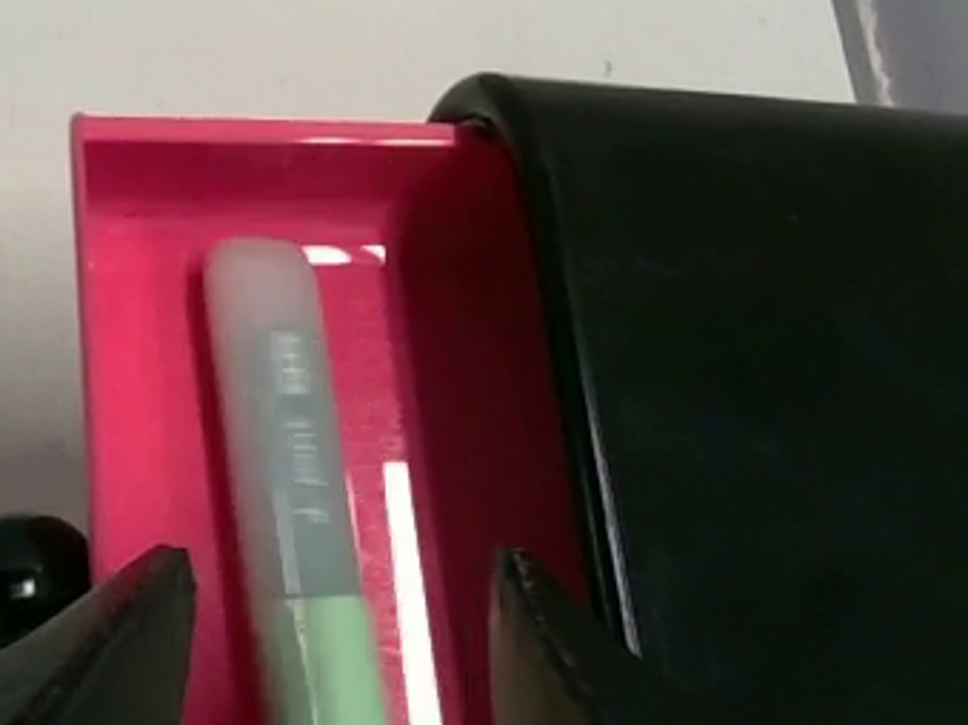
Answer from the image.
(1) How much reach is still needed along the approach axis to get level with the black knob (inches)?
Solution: For the fingertips to be even with the black knob, the arm must advance 0.8 in.
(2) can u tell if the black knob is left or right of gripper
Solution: Relative to the gripper, the black knob is on the left.
